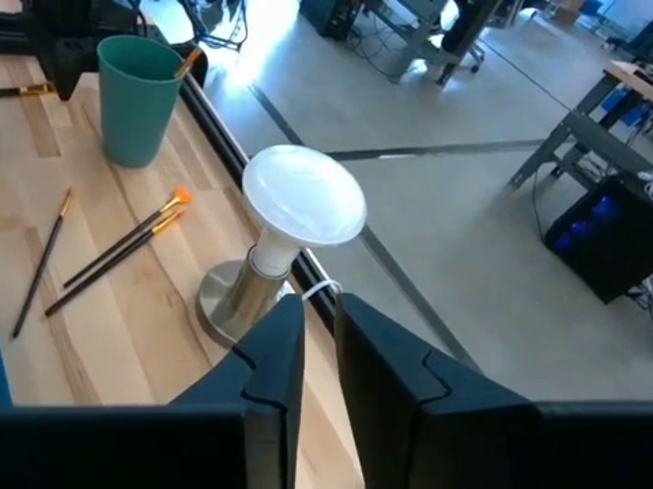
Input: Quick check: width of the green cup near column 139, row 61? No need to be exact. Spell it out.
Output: Seven centimetres.
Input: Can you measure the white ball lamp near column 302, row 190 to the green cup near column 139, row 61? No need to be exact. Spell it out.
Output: Twenty-nine centimetres.
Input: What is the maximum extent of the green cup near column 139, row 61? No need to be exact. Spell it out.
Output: Fourteen centimetres.
